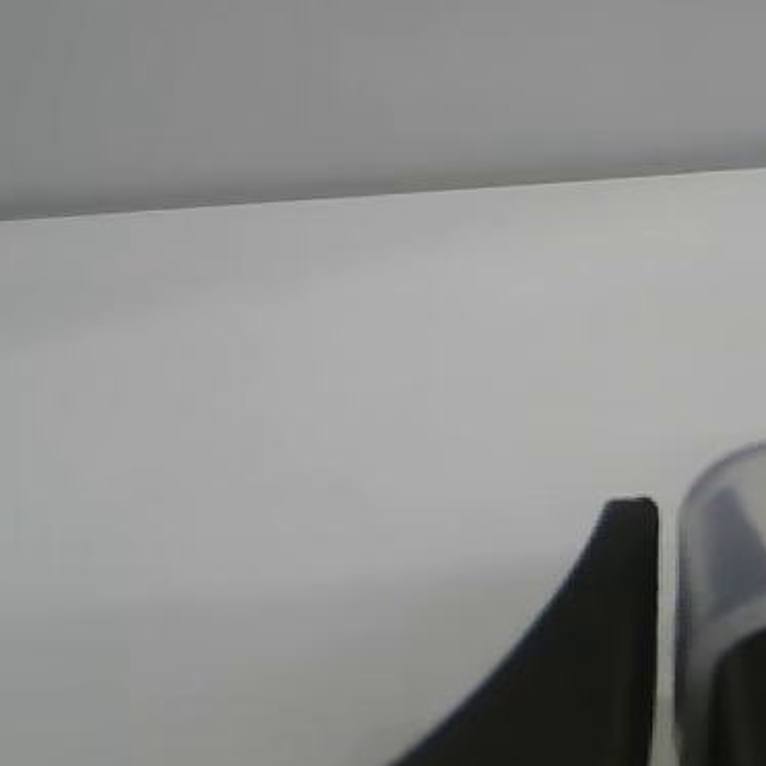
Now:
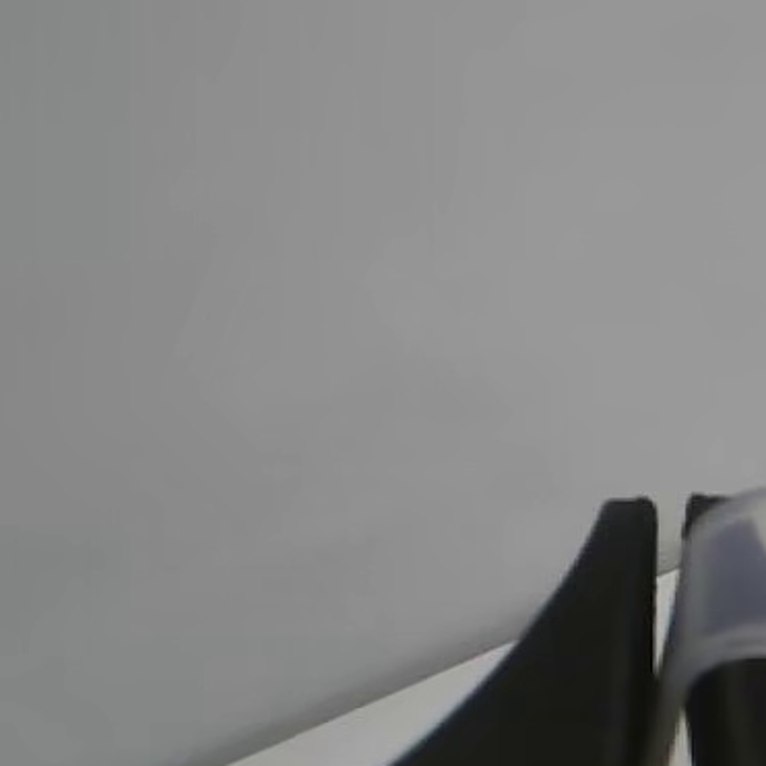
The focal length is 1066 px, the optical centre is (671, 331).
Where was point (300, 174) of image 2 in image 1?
out of view
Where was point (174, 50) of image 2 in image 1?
out of view
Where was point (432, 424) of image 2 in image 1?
out of view
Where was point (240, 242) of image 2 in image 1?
out of view
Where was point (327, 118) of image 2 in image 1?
out of view
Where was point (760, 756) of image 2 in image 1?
on the gripper
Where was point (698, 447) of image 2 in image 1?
out of view
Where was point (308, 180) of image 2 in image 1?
out of view
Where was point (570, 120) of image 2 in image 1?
out of view
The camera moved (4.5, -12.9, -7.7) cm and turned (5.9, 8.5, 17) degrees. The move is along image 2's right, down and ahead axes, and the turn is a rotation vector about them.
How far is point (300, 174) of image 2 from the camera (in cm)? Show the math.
Same point in image 1: out of view, so can't triangulate
Depth ≈ 31.7 cm
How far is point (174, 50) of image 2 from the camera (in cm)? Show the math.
Same point in image 1: out of view, so can't triangulate
Depth ≈ 28.6 cm
